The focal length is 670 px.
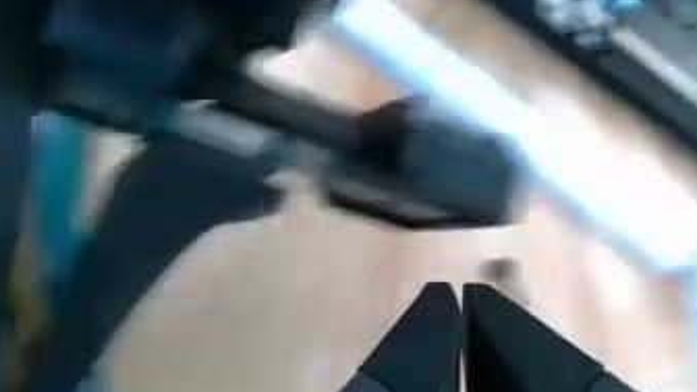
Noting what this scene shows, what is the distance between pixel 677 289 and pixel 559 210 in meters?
0.091

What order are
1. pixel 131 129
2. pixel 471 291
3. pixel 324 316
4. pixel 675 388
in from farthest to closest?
pixel 675 388
pixel 324 316
pixel 131 129
pixel 471 291

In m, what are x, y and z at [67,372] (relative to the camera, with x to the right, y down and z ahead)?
(-0.053, 0.034, 0.132)

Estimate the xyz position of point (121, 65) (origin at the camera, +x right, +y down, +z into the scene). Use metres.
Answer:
(-0.039, -0.022, 0.119)

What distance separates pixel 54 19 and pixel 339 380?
134mm

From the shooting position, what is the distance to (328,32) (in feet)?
1.125

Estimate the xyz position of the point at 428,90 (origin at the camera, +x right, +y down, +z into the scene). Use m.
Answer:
(0.043, -0.056, 0.358)

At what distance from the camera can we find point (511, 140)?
1.234ft

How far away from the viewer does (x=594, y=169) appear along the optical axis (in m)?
0.416

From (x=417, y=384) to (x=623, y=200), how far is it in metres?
0.378

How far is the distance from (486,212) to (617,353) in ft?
0.597

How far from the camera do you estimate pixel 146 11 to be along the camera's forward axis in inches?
4.68

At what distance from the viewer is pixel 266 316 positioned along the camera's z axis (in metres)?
0.209

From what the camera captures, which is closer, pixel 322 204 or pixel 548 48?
pixel 322 204

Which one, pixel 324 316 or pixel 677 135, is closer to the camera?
pixel 324 316

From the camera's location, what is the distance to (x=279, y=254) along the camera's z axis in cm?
22.8

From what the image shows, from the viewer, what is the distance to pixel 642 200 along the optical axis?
42.9cm

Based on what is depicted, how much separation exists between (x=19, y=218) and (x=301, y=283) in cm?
11.3

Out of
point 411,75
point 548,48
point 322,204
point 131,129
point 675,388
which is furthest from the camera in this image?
point 548,48

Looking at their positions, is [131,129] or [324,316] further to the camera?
[324,316]

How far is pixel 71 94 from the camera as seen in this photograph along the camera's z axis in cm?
12.1

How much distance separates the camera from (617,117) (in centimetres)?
50.2

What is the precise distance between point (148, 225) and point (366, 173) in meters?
0.051
